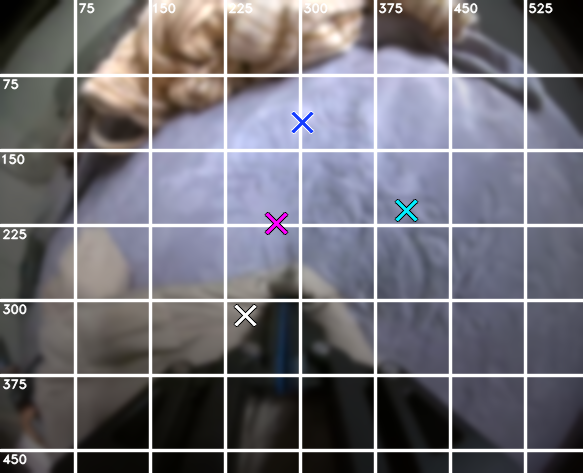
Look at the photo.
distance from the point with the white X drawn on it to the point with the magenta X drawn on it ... 5.8 centimetres
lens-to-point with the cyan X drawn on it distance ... 11.2 centimetres
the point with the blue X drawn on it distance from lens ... 15.7 centimetres
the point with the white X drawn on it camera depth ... 10.8 centimetres
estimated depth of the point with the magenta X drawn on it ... 13.6 centimetres
